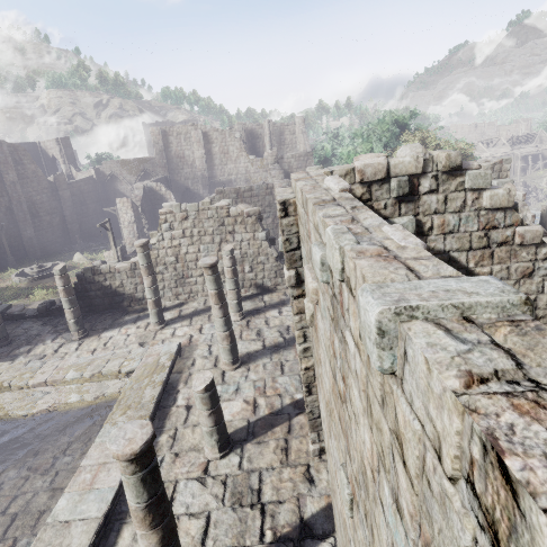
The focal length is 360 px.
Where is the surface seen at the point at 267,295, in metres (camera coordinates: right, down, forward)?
(-0.26, 1.02, 18.23)

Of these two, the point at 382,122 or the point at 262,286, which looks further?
the point at 382,122

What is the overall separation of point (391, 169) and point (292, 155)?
42.0 meters

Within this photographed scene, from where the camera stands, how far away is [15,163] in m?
38.0

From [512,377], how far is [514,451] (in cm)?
36

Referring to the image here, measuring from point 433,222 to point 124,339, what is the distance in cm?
1348

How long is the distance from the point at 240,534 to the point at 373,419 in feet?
23.1

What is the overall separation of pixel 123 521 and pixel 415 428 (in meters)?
9.13

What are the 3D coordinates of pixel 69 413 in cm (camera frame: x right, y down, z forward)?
(-653, 443, 1242)

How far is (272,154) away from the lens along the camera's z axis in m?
46.2

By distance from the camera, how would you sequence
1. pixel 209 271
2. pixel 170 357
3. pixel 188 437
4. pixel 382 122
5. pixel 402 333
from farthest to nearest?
pixel 382 122 > pixel 170 357 > pixel 209 271 > pixel 188 437 > pixel 402 333

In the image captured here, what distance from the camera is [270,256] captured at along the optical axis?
17.9 metres

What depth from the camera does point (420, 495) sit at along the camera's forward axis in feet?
5.34

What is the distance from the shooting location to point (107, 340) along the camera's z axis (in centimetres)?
1606

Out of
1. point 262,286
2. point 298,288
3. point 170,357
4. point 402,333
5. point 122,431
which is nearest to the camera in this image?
point 402,333

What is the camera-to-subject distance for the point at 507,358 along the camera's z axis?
1366 mm

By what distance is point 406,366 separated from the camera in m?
1.66

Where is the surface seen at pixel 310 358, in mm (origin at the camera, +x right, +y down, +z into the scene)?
(841, 1859, 8209)

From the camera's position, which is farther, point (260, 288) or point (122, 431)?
point (260, 288)

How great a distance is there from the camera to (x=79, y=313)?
1614 cm

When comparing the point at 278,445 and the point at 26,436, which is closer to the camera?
the point at 278,445

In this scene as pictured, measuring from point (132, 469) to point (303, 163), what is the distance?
150 feet

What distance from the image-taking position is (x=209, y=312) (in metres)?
17.1
